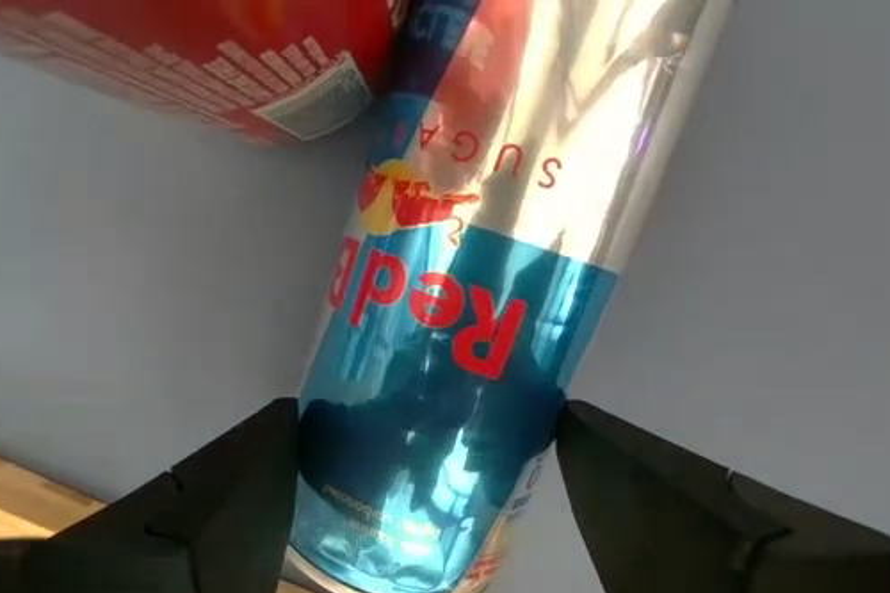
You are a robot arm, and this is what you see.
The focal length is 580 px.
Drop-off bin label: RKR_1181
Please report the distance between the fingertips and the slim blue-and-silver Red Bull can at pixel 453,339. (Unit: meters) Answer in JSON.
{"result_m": 0.025}
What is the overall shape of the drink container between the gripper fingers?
A tall, slim cylinder
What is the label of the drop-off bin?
The drop-off bin's label is RKR_1181.
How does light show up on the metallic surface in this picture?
It makes bright, shiny reflections and streaks.
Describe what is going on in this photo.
A blue and silver Red Bull can lies between two black gripper fingers, with its lettering upside down in the view. Part of a red item with white print and a pale label patch is at the top left. The surface behind them is plain grey, and a tan edge shows at the lower left.
